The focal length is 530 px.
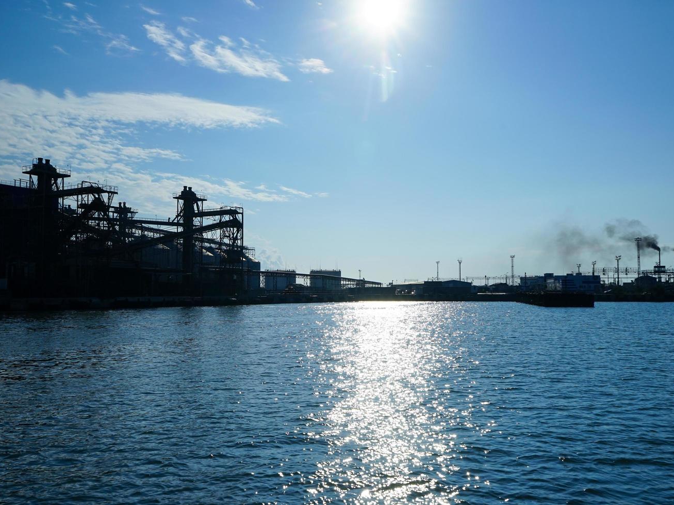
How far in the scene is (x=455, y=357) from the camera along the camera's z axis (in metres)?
41.4

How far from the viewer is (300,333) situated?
211 feet

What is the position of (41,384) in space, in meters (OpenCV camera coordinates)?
(-15.80, 7.07, 28.35)

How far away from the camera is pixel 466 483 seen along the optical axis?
46.8 ft

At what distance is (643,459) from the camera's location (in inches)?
645

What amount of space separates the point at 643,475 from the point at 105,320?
73.6 meters

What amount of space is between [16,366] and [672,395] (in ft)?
126

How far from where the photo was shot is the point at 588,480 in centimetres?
1461

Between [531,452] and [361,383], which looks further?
[361,383]

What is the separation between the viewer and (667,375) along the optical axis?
31649 mm

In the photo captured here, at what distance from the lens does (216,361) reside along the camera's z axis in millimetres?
37648

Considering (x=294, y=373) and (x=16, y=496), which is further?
(x=294, y=373)

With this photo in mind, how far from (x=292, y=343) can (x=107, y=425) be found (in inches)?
1249

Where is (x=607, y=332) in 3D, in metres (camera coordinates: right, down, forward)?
(32.89, 9.78, 63.66)

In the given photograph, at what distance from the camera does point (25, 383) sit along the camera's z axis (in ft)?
93.8

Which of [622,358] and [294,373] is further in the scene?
[622,358]

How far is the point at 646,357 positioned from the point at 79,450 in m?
39.2

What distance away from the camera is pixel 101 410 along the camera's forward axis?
73.8ft

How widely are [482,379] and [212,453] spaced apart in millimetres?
18535

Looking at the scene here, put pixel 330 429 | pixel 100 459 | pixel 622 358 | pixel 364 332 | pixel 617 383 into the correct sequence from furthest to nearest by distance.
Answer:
pixel 364 332 > pixel 622 358 > pixel 617 383 > pixel 330 429 > pixel 100 459

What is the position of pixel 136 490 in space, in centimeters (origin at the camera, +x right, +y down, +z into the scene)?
(-526, 628, 1390)

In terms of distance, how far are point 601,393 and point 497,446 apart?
11.8 metres

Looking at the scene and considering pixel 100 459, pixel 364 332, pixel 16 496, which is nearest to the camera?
pixel 16 496
